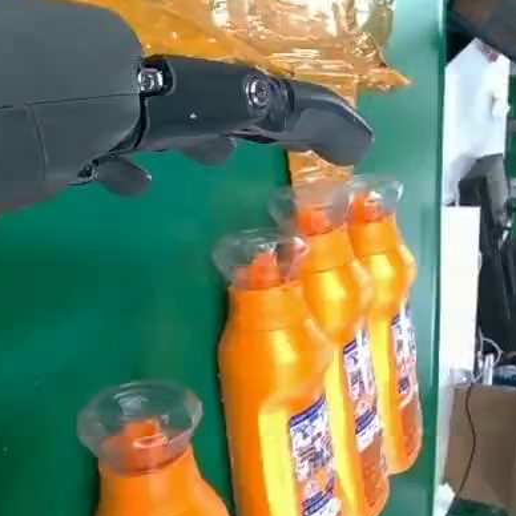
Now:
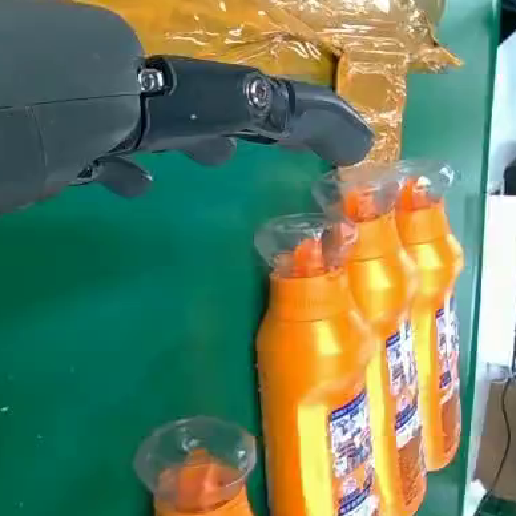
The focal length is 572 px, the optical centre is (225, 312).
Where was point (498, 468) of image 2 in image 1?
[465, 471]
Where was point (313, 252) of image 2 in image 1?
[268, 264]
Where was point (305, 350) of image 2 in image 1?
[263, 359]
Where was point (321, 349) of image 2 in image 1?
[279, 357]
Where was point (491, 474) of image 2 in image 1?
[459, 477]
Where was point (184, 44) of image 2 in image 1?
hidden
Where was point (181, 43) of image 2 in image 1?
hidden
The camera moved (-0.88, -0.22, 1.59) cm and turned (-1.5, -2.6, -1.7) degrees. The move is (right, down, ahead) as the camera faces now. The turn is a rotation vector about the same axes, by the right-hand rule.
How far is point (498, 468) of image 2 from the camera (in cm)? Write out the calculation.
Match in image 1: (465, 471)
Lens distortion: small
Without the rotation = (465, 471) rotated by (1.5, 2.6, 1.7) degrees = (490, 466)
Parallax in x = 490 - 498 = -8 px, too small to triangulate
Depth ≈ 104.7 cm
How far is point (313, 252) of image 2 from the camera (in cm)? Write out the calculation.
Match in image 1: (268, 264)
Lens distortion: small
Without the rotation = (268, 264) rotated by (1.5, 2.6, 1.7) degrees = (296, 250)
Parallax in x = 296 - 313 = -17 px
Pixels from centre = 296 - 225 = 71 px
Depth = (focal length · move right - pixels from centre · move ahead) / parallax = (572 · (-0.88) - 71 · 1.59) / (-17) = (-503.36 - 112.89) / (-17) = -616.25 / (-17) = 36.2 cm
